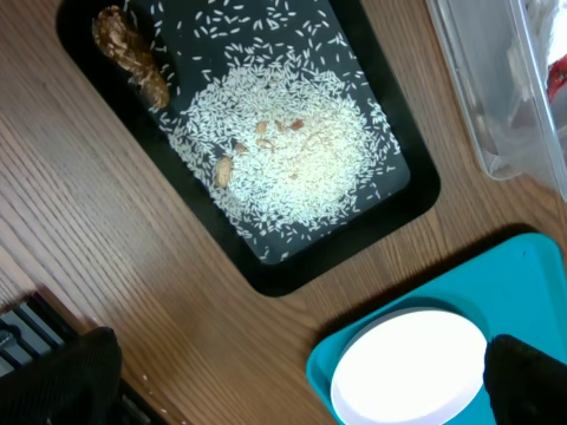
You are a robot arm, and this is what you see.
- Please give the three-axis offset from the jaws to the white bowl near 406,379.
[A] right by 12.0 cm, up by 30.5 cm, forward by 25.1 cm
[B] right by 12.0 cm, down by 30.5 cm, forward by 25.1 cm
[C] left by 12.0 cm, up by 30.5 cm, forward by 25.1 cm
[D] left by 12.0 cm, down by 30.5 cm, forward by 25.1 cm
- [B] right by 12.0 cm, down by 30.5 cm, forward by 25.1 cm
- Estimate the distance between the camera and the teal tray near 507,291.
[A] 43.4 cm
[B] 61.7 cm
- [A] 43.4 cm
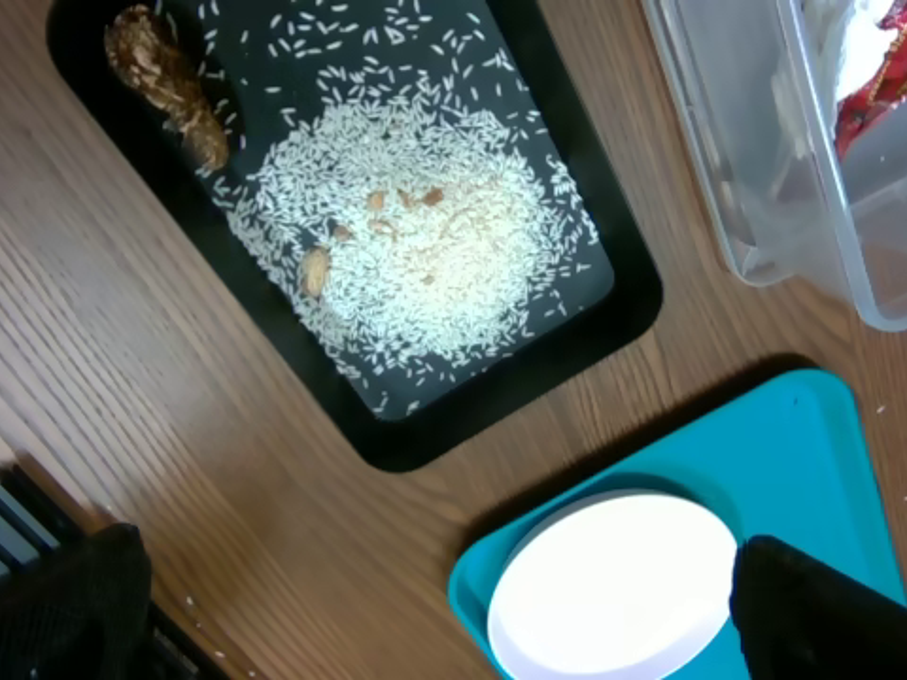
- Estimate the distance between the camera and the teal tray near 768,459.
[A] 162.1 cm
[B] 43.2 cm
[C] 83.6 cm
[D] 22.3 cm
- [B] 43.2 cm
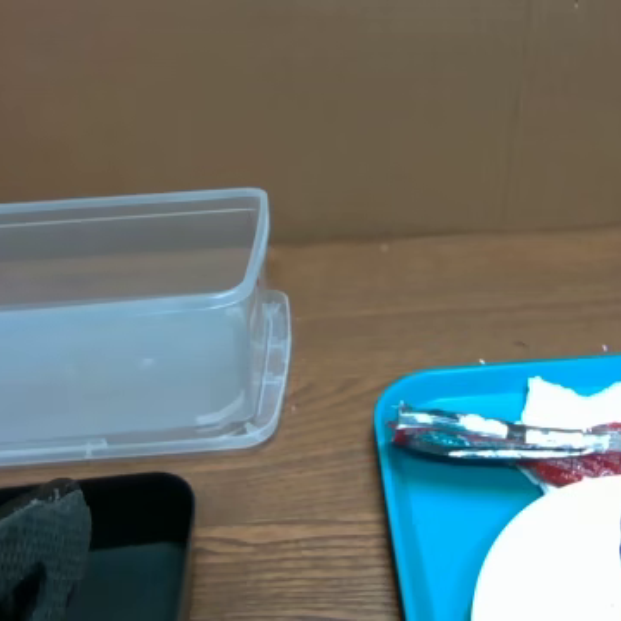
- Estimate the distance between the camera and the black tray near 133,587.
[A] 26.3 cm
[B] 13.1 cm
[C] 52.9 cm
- [A] 26.3 cm
